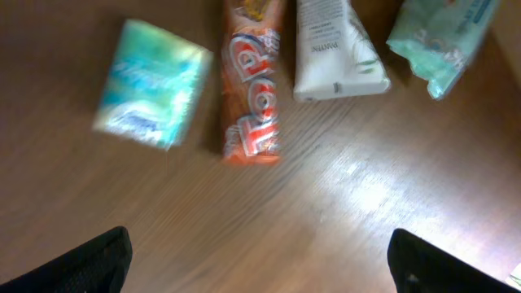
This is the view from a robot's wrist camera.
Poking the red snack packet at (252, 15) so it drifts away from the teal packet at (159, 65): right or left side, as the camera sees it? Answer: Left
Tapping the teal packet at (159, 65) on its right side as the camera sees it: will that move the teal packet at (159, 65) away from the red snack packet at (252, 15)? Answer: Yes
